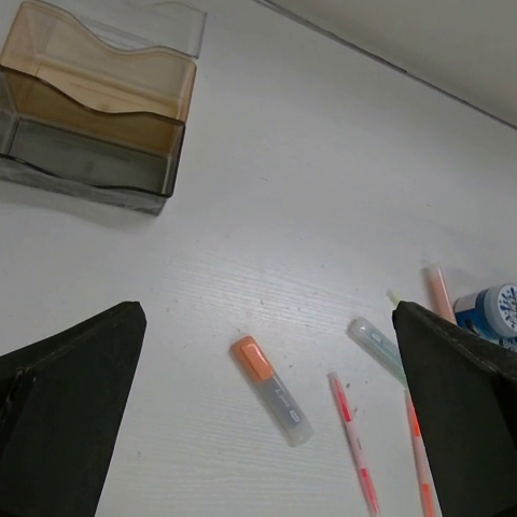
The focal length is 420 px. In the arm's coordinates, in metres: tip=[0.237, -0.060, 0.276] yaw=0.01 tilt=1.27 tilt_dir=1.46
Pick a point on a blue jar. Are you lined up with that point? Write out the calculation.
Blue jar: at (495, 312)
Where the gripper would land if lowered vertically: (167, 379)
Offset right in the image ≈ 0.360 m
Offset up in the image ≈ 0.081 m
Image right, in the arm's axes = (cos(yaw), sin(yaw)) = (cos(0.01), sin(0.01)) = (1.000, 0.010)
Image up, in the arm's axes = (-sin(yaw), cos(yaw)) = (-0.010, 1.000)
Move = offset right × image right + offset up × image up = 0.360 × (1.000, 0.010) + 0.081 × (-0.010, 1.000) = (0.359, 0.085) m
New position = tip + move = (0.237, -0.060) + (0.359, 0.085) = (0.596, 0.025) m
Distance to move = √(0.359² + 0.085²) = 0.369 m
Lined up (within 0.02 m)? 0.369 ≥ 0.02, so no
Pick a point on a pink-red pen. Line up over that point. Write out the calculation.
Pink-red pen: at (348, 419)
Where the gripper would land if lowered vertically: (167, 379)
Offset right in the image ≈ 0.189 m
Offset up in the image ≈ -0.035 m
Image right, in the arm's axes = (cos(yaw), sin(yaw)) = (cos(0.01), sin(0.01)) = (1.000, 0.010)
Image up, in the arm's axes = (-sin(yaw), cos(yaw)) = (-0.010, 1.000)
Move = offset right × image right + offset up × image up = 0.189 × (1.000, 0.010) + (-0.035) × (-0.010, 1.000) = (0.189, -0.033) m
New position = tip + move = (0.237, -0.060) + (0.189, -0.033) = (0.426, -0.093) m
Distance to move = √(0.189² + (-0.033)²) = 0.192 m
Lined up to begin with (within 0.02 m)? 0.192 ≥ 0.02, so no
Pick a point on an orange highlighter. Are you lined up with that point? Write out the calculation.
Orange highlighter: at (266, 382)
Where the gripper would land if lowered vertically: (167, 379)
Offset right in the image ≈ 0.093 m
Offset up in the image ≈ -0.001 m
Image right, in the arm's axes = (cos(yaw), sin(yaw)) = (cos(0.01), sin(0.01)) = (1.000, 0.010)
Image up, in the arm's axes = (-sin(yaw), cos(yaw)) = (-0.010, 1.000)
Move = offset right × image right + offset up × image up = 0.093 × (1.000, 0.010) + (-0.001) × (-0.010, 1.000) = (0.093, 0.000) m
New position = tip + move = (0.237, -0.060) + (0.093, 0.000) = (0.330, -0.060) m
Distance to move = √(0.093² + 0.000²) = 0.093 m
Lined up (within 0.02 m)? 0.093 ≥ 0.02, so no
